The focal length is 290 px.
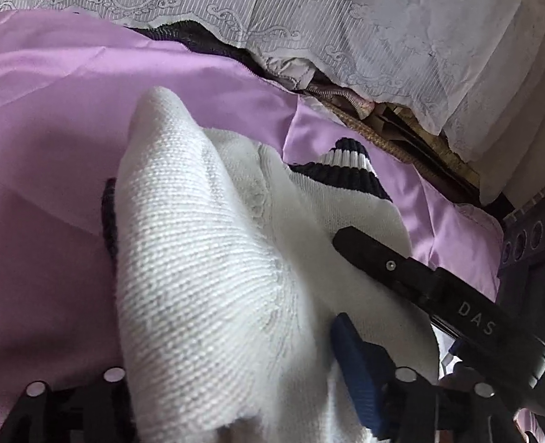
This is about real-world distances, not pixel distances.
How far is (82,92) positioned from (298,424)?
11.20 inches

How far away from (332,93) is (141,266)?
53.7cm

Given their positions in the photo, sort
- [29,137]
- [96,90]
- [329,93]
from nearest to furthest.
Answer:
[29,137] → [96,90] → [329,93]

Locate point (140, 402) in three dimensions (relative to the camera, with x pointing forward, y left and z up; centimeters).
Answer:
(6.0, 3.6, -4.9)

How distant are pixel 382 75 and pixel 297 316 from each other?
529 mm

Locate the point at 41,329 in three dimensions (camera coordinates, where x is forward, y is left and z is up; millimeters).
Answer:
(81, 93, -41)

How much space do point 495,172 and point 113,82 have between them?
92.6cm

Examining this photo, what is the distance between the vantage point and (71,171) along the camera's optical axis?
0.143m

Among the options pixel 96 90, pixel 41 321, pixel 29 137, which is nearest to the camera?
pixel 41 321

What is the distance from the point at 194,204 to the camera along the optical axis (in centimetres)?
9.2

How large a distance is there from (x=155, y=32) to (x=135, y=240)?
0.491 m

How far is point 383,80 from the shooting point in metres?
0.481

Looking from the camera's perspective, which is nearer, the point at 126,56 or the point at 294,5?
the point at 126,56

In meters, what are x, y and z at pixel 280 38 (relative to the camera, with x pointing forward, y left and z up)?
(0.432, -0.017, 0.326)

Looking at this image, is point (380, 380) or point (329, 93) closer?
point (380, 380)

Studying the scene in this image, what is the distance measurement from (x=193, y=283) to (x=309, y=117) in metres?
0.335

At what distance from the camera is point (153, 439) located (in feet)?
0.181

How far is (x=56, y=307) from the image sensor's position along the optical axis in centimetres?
9.1

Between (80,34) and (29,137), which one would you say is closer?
(29,137)

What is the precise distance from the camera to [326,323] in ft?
0.378

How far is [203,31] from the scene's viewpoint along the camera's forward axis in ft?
1.371

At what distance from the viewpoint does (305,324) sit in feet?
0.350

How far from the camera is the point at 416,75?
0.464 metres
